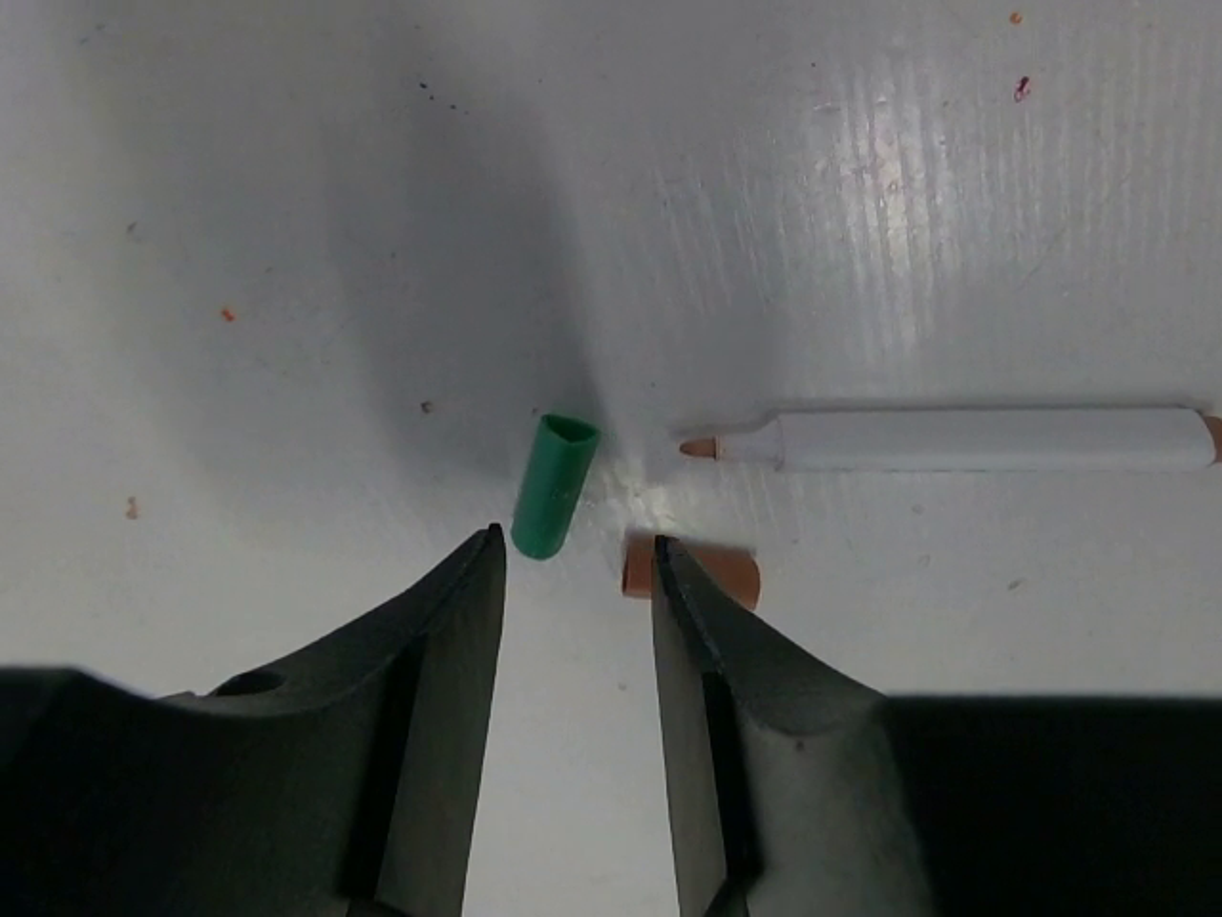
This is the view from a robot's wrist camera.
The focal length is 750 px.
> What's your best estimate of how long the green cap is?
3 centimetres
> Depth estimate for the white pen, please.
16 centimetres
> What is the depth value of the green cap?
16 centimetres
